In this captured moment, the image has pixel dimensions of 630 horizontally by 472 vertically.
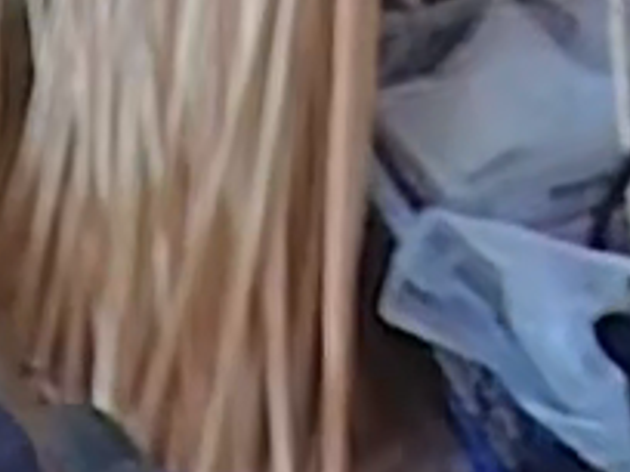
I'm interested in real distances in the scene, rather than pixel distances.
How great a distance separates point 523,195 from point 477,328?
9.9 centimetres

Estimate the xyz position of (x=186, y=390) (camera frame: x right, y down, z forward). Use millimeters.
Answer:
(-70, 85, 1046)

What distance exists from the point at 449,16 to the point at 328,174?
185 mm

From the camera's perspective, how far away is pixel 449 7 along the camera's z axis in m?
1.174

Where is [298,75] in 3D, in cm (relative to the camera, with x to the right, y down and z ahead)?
(-0.9, -8.5, 101.9)

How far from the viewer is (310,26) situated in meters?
1.019

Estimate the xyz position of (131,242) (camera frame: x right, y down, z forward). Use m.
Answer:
(-0.096, 0.003, 0.996)

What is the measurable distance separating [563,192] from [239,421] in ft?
0.740

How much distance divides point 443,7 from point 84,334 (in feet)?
0.972

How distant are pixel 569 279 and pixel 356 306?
0.162 m

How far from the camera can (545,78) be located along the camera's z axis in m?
1.115

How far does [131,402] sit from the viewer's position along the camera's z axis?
1046 millimetres

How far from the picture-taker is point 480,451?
105.0cm

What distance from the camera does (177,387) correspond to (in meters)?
1.045

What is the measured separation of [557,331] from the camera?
36.03 inches

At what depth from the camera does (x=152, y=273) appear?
1.012 metres

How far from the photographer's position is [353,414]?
3.496ft
